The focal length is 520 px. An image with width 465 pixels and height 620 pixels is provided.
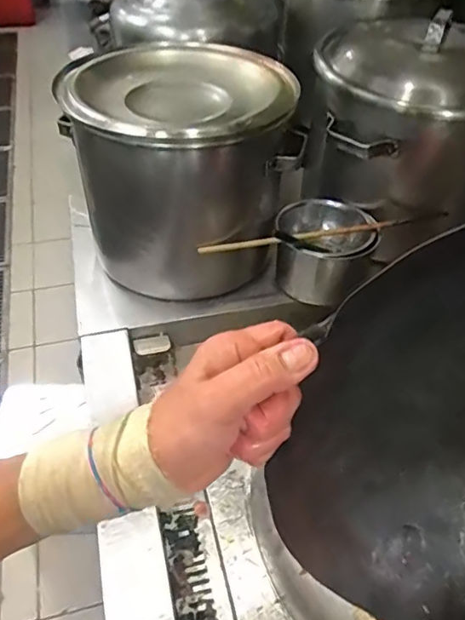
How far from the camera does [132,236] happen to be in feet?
3.010

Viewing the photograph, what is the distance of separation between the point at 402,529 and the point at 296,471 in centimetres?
16.9

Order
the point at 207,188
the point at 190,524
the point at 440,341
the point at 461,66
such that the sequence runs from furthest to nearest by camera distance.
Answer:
1. the point at 461,66
2. the point at 207,188
3. the point at 190,524
4. the point at 440,341

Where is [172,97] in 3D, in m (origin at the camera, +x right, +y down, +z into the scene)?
(-0.105, -0.372, 0.926)

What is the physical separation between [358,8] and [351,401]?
957 millimetres

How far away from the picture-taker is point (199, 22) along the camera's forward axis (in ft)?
3.482

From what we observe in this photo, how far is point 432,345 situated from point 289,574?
13.58 inches

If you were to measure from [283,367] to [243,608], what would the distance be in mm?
486

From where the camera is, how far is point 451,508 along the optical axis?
0.529 m

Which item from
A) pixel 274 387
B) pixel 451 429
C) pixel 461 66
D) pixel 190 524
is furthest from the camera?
pixel 461 66

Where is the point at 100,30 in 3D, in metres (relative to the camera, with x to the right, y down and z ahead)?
(-0.514, -1.084, 2.058)

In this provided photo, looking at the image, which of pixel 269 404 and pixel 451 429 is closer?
pixel 269 404

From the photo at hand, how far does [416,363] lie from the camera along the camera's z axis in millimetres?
445

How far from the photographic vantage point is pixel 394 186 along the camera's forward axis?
88.9cm

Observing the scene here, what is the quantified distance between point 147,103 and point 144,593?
0.739 metres

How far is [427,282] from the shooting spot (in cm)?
37.1

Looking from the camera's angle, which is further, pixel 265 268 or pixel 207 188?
pixel 265 268

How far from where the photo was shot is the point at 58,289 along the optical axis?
2.139 metres

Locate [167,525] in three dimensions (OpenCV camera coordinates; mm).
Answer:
(-90, 298, 715)

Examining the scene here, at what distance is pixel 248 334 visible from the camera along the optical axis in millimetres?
332

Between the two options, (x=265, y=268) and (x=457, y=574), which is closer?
(x=457, y=574)

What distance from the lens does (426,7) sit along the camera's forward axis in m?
1.096

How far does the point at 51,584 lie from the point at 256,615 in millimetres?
934
